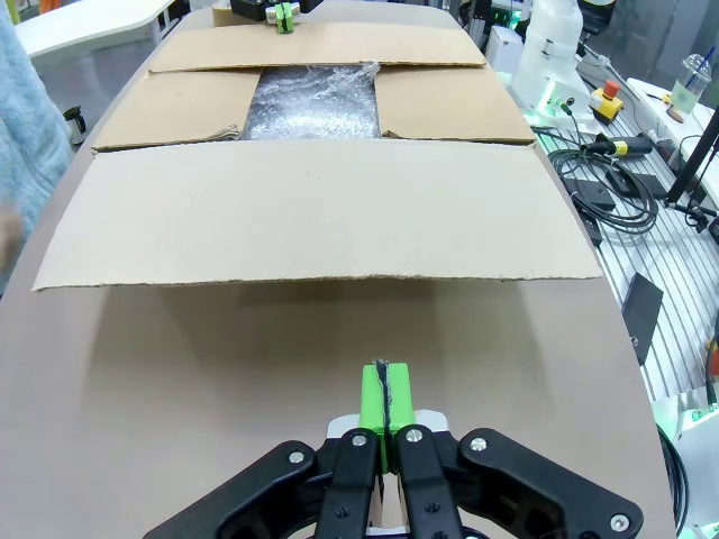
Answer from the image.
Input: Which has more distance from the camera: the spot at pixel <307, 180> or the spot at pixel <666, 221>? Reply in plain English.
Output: Comparing how far the spot at pixel <666, 221> and the spot at pixel <307, 180> are from the camera, the farther is the spot at pixel <666, 221>.
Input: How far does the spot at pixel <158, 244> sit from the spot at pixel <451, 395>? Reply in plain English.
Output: The Euclidean distance from the spot at pixel <451, 395> to the spot at pixel <158, 244> measures 8.4 inches.
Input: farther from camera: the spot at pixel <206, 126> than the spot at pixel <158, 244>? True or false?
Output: True.
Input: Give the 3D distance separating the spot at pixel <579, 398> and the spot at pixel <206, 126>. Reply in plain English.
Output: Straight-line distance, the spot at pixel <579, 398> to the spot at pixel <206, 126>: 13.9 inches.
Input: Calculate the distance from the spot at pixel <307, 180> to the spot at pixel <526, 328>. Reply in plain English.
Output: Taking depth into account, the spot at pixel <307, 180> and the spot at pixel <526, 328> are 8.2 inches apart.
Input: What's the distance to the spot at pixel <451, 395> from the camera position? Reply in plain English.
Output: In this image, the depth of the spot at pixel <451, 395> is roughly 10.8 inches.
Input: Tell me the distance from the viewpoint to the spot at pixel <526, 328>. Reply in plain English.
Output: Judging by eye, the spot at pixel <526, 328> is 12.2 inches from the camera.
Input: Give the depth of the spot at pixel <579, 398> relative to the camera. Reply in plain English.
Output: From where the picture was taken, the spot at pixel <579, 398> is about 10.8 inches away.
